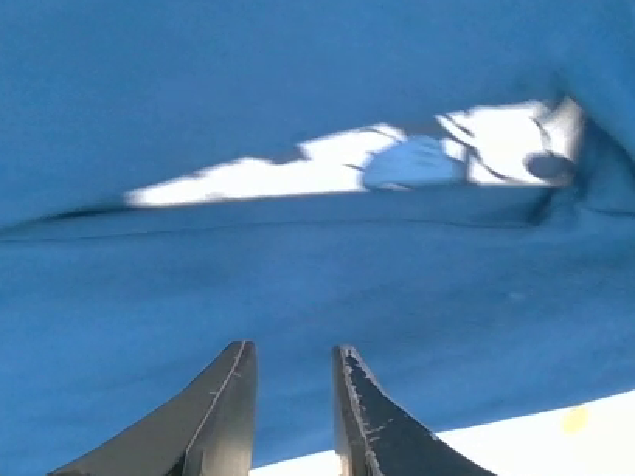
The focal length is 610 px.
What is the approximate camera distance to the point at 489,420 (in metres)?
0.23

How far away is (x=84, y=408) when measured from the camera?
214 millimetres

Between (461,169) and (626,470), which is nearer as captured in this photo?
(461,169)

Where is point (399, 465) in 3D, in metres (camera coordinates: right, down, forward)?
(0.011, 0.029, 0.076)

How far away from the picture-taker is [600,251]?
0.20 metres

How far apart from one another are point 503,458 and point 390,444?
179 mm

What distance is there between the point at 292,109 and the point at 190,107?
30 mm

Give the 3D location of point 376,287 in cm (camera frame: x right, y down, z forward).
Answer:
(2.0, 1.7, 20.4)

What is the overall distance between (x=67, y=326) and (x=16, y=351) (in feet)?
0.07

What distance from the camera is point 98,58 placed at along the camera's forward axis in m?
0.17

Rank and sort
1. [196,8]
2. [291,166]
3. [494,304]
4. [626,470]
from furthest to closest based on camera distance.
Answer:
[626,470] > [494,304] > [291,166] > [196,8]

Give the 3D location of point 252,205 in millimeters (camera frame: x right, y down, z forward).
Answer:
(-20, -10, 190)

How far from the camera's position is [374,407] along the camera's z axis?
100mm

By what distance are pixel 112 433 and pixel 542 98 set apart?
0.19 m

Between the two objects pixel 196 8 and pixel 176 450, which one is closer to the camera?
pixel 176 450

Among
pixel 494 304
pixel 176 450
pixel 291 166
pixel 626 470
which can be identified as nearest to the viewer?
pixel 176 450

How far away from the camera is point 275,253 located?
0.20 metres

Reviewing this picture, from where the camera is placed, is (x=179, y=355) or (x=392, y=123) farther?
(x=179, y=355)

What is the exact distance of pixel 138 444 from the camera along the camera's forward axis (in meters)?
0.08

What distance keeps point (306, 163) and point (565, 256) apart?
0.301 feet

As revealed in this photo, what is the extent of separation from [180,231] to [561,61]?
0.413ft

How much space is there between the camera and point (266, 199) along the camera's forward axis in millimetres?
189

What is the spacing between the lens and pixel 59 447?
0.22m
